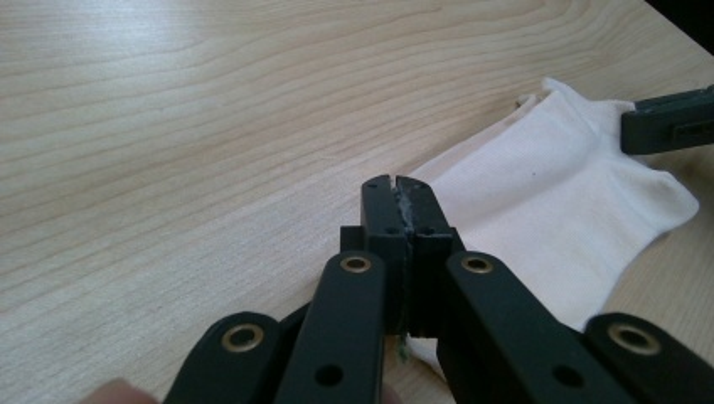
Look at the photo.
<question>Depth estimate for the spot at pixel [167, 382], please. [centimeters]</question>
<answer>8.8 centimetres.</answer>
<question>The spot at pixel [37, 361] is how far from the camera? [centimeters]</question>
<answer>8.2 centimetres.</answer>
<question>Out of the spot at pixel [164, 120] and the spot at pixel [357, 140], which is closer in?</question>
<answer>The spot at pixel [164, 120].</answer>
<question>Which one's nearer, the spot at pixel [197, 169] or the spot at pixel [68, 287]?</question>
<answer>The spot at pixel [68, 287].</answer>
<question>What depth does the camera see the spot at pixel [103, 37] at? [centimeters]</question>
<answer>13.4 centimetres.</answer>
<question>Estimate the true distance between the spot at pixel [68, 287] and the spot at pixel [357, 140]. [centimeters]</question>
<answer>10.5 centimetres.</answer>
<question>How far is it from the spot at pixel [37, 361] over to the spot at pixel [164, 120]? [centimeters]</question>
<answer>7.7 centimetres.</answer>
